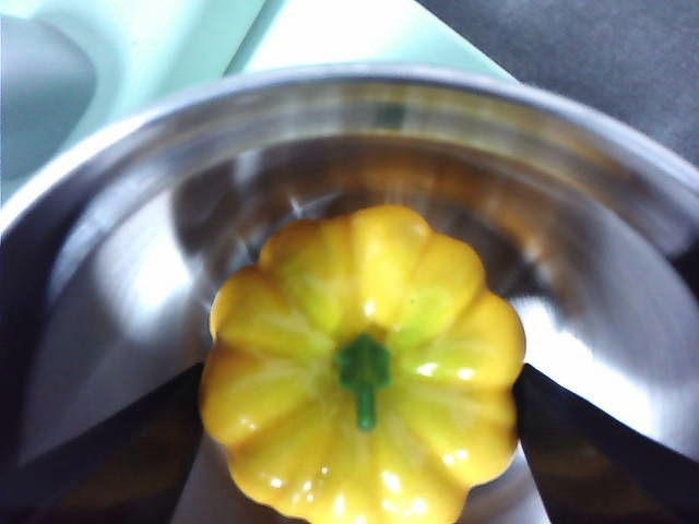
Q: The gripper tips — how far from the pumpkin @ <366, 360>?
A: ~21 millimetres
